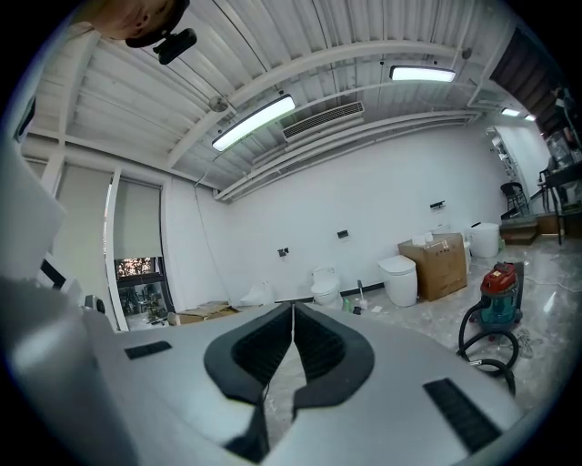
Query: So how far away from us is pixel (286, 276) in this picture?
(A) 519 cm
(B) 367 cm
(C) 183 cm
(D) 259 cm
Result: D
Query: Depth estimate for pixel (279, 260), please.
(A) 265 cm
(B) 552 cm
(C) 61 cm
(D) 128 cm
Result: A
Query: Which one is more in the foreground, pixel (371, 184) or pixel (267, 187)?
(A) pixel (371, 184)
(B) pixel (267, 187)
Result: A
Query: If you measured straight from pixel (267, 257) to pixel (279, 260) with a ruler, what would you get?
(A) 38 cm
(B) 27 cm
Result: B
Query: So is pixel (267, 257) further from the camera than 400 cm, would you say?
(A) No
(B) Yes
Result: A
